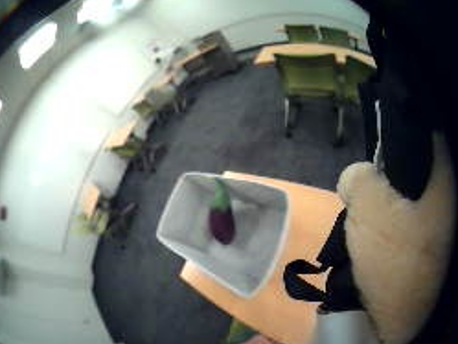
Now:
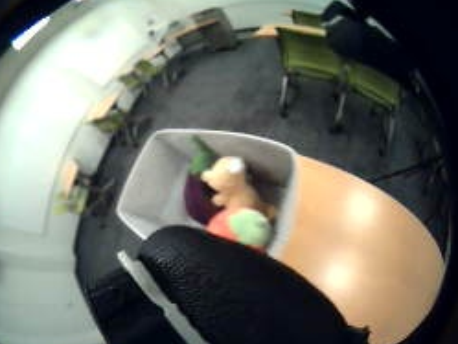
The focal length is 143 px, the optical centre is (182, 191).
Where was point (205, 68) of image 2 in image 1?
[212, 95]
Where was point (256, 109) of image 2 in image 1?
[263, 132]
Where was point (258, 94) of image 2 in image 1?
[263, 117]
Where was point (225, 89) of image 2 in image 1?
[232, 114]
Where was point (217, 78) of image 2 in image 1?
[225, 103]
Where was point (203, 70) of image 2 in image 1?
[210, 97]
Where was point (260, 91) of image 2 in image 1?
[265, 113]
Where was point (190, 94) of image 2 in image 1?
[201, 121]
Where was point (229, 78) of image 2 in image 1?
[235, 103]
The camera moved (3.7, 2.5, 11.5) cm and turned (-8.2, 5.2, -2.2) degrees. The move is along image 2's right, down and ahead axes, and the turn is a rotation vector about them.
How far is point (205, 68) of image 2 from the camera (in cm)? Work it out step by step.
Same point in image 1: (212, 95)
Lens distortion: too large to triangulate
Depth by eye ≈ 183.8 cm
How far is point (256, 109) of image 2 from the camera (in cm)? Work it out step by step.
Same point in image 1: (263, 132)
Lens distortion: too large to triangulate
Depth by eye ≈ 121.8 cm
